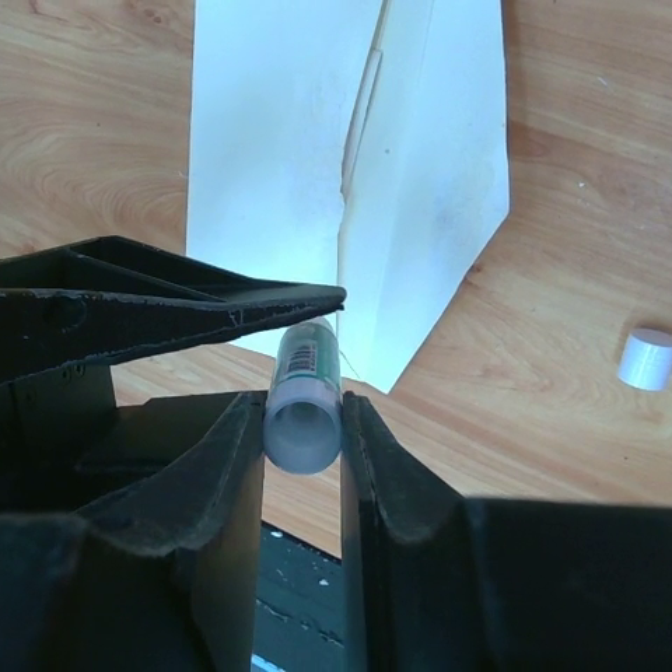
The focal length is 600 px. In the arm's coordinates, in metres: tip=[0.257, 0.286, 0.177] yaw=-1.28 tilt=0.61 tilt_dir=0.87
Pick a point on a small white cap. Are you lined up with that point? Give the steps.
Small white cap: pixel (653, 346)
Going straight down, the gripper lands at: (412, 252)
Error right in the image ~ 0.107 m
Error up in the image ~ -0.028 m
Image right, in the arm's axes = (cos(yaw), sin(yaw)) = (cos(-1.28), sin(-1.28)) = (0.287, -0.958)
Image up, in the arm's axes = (-sin(yaw), cos(yaw)) = (0.958, 0.287)
Move = error right * image right + error up * image up = 0.107 * (0.287, -0.958) + (-0.028) * (0.958, 0.287) = (0.004, -0.111) m
Goal = tip + move = (0.257, 0.286) + (0.004, -0.111) = (0.261, 0.175) m
Length of the move = sqrt(0.004**2 + (-0.111)**2) = 0.111 m
Lined up (within 0.02 m)? 0.111 >= 0.02, so no
